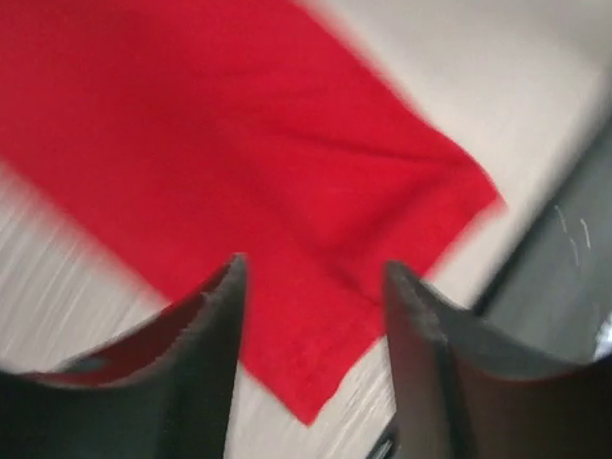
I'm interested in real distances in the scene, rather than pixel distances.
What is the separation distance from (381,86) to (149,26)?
0.167 metres

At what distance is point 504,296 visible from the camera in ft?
1.376

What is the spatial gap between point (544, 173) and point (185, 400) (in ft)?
1.290

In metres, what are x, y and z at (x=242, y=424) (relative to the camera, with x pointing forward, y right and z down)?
(0.408, -0.049, 0.151)

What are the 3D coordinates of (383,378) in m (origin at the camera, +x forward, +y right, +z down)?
(0.419, 0.063, 0.120)

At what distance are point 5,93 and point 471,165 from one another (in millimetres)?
333

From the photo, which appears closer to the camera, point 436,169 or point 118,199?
point 118,199

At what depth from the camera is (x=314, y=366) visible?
405 millimetres

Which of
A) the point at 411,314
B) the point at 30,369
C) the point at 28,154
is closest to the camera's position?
the point at 411,314

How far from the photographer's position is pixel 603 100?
0.401 metres

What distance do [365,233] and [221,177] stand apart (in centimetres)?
11.5

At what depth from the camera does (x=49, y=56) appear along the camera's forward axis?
0.336m

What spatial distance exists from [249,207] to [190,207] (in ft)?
0.136

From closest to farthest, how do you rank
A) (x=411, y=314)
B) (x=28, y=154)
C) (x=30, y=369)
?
(x=411, y=314) < (x=28, y=154) < (x=30, y=369)

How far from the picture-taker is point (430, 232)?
1.306ft

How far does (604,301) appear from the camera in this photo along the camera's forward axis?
431 mm

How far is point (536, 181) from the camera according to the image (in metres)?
0.406

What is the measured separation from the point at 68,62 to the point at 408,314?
31.9cm

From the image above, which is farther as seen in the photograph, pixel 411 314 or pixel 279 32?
pixel 279 32

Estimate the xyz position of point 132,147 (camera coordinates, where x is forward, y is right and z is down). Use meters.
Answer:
(0.355, -0.119, -0.057)

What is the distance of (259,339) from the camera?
395 mm

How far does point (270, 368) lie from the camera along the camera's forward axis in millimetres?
401

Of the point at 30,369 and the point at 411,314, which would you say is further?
the point at 30,369
